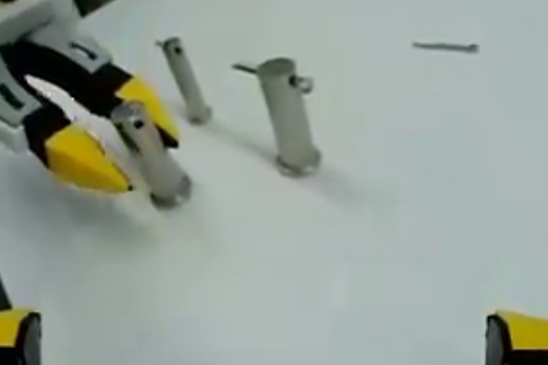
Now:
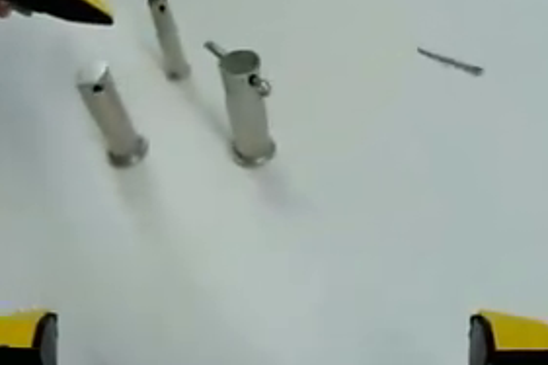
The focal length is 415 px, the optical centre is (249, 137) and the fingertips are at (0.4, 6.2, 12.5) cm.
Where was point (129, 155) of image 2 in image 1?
[173, 195]
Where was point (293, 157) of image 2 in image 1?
[338, 158]
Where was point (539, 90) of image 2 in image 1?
[530, 51]
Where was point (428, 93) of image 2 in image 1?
[434, 79]
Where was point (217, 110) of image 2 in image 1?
[254, 131]
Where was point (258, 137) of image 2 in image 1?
[303, 147]
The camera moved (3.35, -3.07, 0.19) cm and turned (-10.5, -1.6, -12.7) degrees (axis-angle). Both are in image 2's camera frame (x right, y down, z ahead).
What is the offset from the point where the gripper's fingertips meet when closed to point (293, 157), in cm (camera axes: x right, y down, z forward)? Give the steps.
Match in image 1: (338, 158)
Lens distortion: small
Corrected for the turn = (338, 158) rotated by (10.5, 1.6, 12.7) degrees = (352, 103)
Disparity in x = 352 - 293 = 59 px
Pixels from centre = 352 - 249 = 103 px
Depth = (focal length * move right - pixels from centre * move ahead) / disparity = (415 * 3.35 - 103 * 0.19) / 59 = (1390.25 - 19.57) / 59 = 1370.68 / 59 = 23.2 cm
Right of the camera = (x - centre x) * depth / focal length = (293 - 249) * 23.2 / 415 = 2.5 cm
Down from the camera = (y - centre y) * depth / focal length = (157 - 137) * 23.2 / 415 = 1.1 cm
Offset = (right, down, depth) - fingertips = (2.5, 1.1, 23.2) - (0.4, 6.2, 12.5) = (2.1, -5.1, 10.7) cm
Between the fingers? no
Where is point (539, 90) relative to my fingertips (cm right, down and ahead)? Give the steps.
Match in image 1: (530, 51)
Lens distortion: noticeable, but triangulation still works here
Corrected for the turn = (530, 51) rotated by (10.5, 1.6, 12.7) degrees = (581, 37)
Disparity in y = 37 - 90 = -53 px
Pixels from centre = 37 - 137 = -100 px
Depth = (focal length * move down - pixels from centre * move ahead) / disparity = (415 * (-3.07) - (-100) * 0.19) / (-53) = (-1274.05 - (-19)) / (-53) = -1255.05 / (-53) = 23.7 cm
Right of the camera: about 20.2 cm
Down from the camera: about -3.3 cm
Offset = (right, down, depth) - fingertips = (20.2, -3.3, 23.7) - (0.4, 6.2, 12.5) = (19.8, -9.5, 11.2) cm
Between the fingers? no
